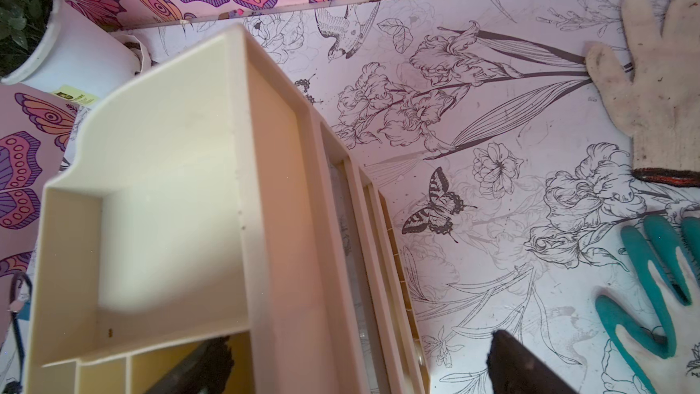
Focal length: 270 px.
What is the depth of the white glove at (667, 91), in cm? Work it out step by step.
Physical span ≈ 19.0 cm
Opposite edges: (667, 9), (667, 183)
Span in the image = 183 − 9 = 174 px
Distance from the camera = focal length × physical span ÷ span in the image = 270 × 19.0 ÷ 174 = 29.5 cm
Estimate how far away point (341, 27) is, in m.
0.43
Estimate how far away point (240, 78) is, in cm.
9.0
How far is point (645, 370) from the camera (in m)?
0.25
